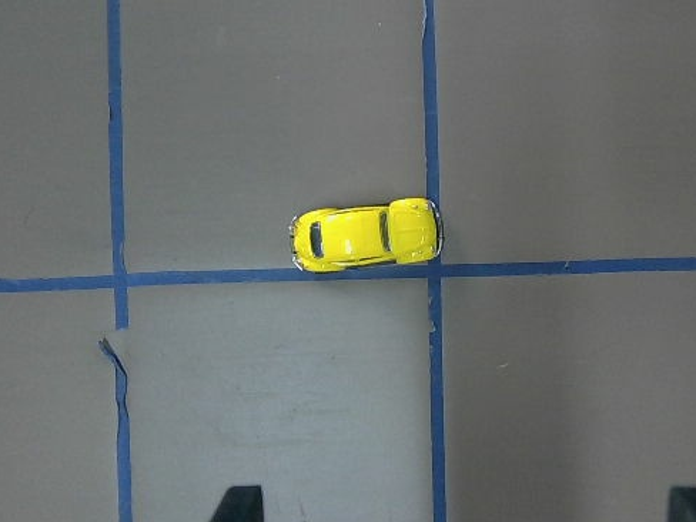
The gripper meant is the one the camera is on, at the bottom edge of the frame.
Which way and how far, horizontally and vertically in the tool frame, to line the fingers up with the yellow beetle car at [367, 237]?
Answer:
left: 4.2cm, then up: 4.4cm
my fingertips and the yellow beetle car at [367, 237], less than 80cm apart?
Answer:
yes
